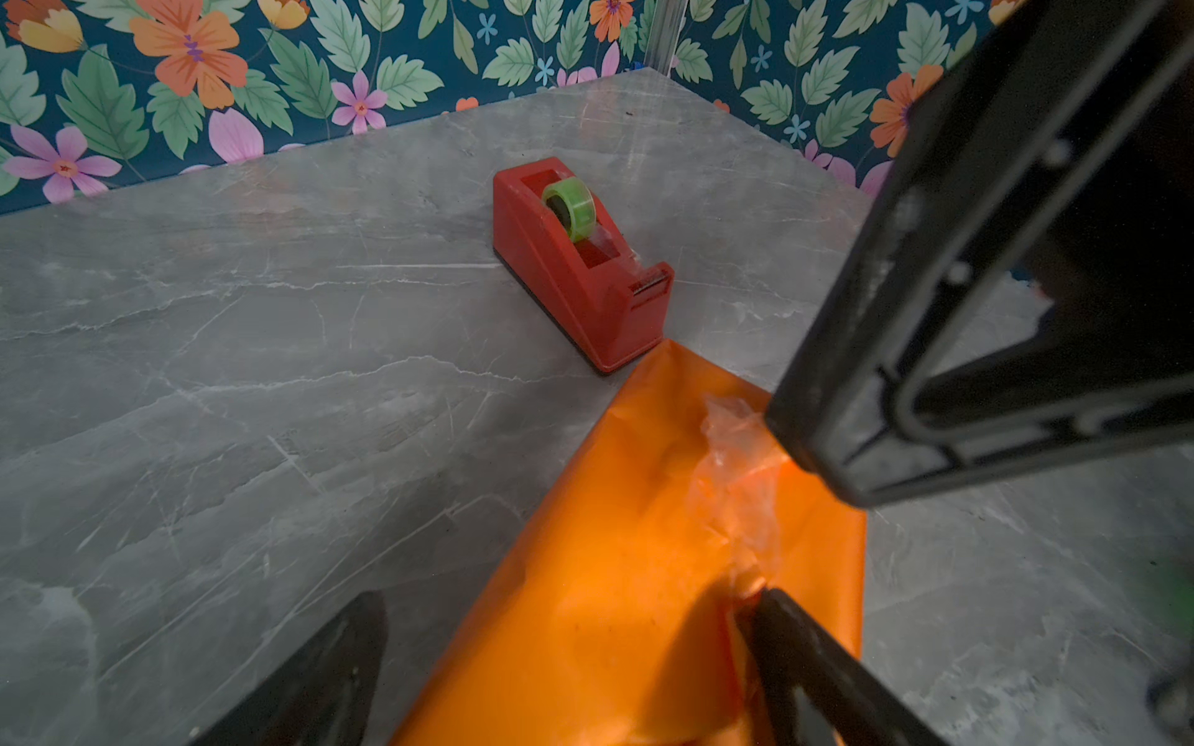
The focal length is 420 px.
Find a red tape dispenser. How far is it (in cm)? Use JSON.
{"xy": [561, 247], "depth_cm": 27.8}
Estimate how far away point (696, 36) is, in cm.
61.6
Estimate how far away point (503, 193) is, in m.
0.302
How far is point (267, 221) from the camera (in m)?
0.340
